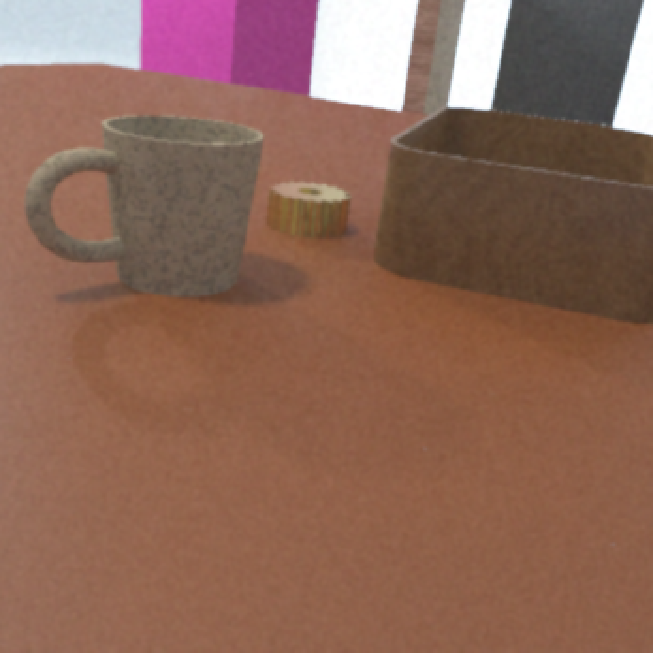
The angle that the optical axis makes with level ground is 23°.
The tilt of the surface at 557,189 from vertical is 0°.
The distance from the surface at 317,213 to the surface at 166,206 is 139 mm.
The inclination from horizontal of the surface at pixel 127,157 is 86°.
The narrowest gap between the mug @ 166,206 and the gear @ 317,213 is 69 mm.
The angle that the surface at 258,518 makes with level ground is 0°.
